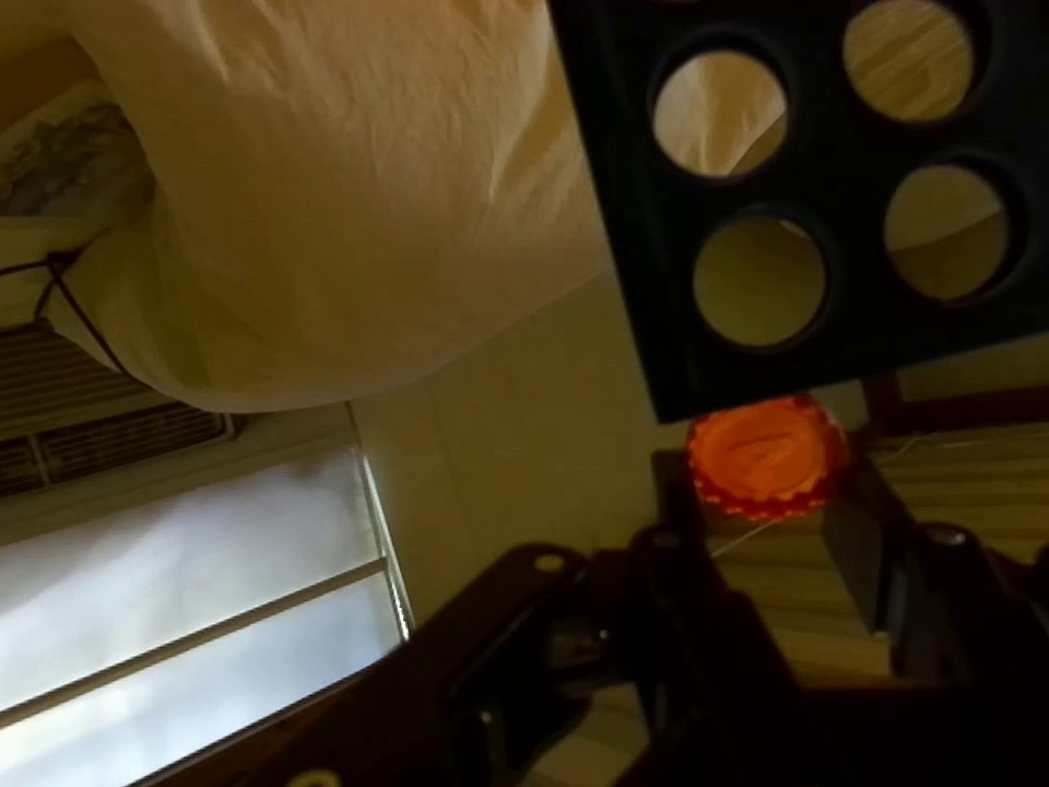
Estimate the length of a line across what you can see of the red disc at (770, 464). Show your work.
True span ≈ 2.3 cm
Edges: (756, 403), (783, 520)
Apparent span = √((783 - 756)² + (520 - 403)²) = 120 px
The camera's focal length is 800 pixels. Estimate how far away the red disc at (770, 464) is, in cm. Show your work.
Depth = focal length · true span / apparent span = 800 · 2.3 / 120 = 15.3 cm
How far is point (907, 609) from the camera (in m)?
0.124
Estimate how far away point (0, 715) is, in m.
0.997
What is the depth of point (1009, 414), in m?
1.789
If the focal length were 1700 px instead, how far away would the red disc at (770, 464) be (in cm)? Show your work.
Depth = focal length · true span / apparent span = 1700 · 2.3 / 120 = 32.6 cm
